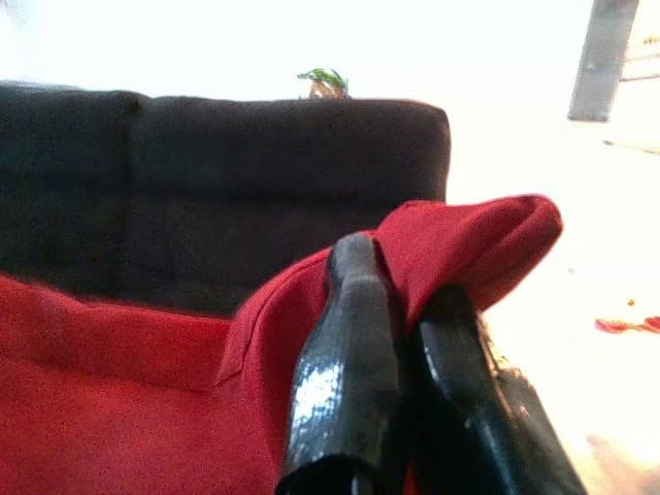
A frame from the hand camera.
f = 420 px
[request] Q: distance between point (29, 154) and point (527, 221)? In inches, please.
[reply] 40.9
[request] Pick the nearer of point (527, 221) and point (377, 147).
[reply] point (527, 221)
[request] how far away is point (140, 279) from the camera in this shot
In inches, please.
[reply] 33.0
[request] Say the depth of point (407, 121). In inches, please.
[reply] 31.6
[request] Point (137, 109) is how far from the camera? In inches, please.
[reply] 33.5
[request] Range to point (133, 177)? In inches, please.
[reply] 33.6
